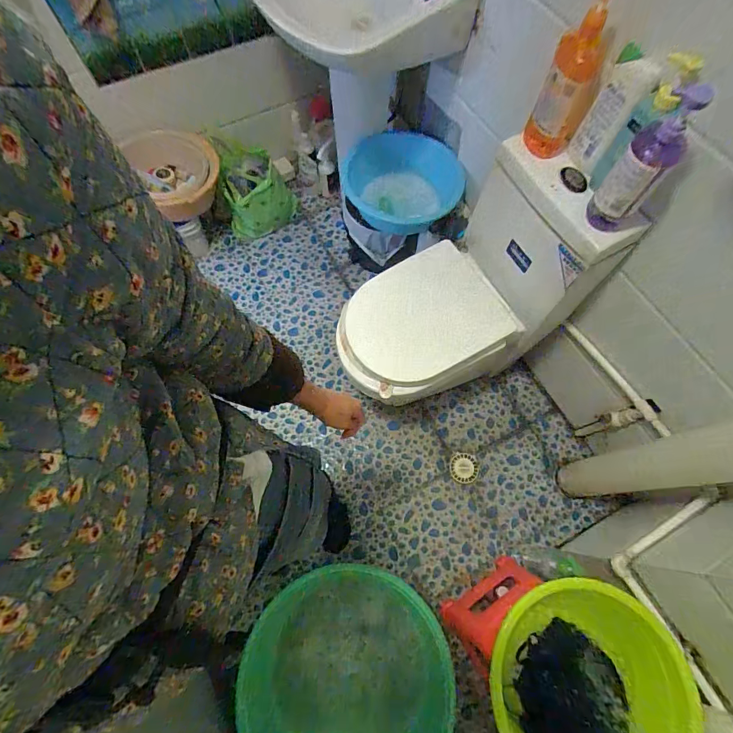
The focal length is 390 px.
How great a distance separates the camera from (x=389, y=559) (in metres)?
1.268

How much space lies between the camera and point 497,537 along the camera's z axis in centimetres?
131.7

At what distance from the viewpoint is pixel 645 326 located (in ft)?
3.649

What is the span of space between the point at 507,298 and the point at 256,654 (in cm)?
126.4

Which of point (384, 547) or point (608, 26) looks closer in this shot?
point (608, 26)

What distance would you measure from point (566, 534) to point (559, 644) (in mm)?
469

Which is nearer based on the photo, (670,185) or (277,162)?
(670,185)

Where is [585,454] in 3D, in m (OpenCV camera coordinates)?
(0.784, 0.313, 1.404)

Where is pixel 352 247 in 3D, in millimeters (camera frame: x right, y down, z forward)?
(-60, -529, 1747)

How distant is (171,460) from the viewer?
276 millimetres

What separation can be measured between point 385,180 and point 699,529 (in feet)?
4.573

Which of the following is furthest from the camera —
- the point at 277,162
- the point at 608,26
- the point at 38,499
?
the point at 277,162

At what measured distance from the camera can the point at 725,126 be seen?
29.88 inches

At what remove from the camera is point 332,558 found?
4.141ft

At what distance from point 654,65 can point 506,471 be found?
115.3cm

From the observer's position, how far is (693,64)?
2.110 ft

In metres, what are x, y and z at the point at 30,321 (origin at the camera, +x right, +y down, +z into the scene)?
(-0.126, -0.017, 0.147)

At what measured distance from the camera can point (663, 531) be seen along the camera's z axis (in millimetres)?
961

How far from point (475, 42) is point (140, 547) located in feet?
4.519

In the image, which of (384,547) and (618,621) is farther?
(384,547)

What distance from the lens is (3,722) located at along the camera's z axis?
0.577 ft

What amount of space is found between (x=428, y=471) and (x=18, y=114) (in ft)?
4.580

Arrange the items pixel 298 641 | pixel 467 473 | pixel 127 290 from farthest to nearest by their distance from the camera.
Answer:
pixel 467 473, pixel 298 641, pixel 127 290
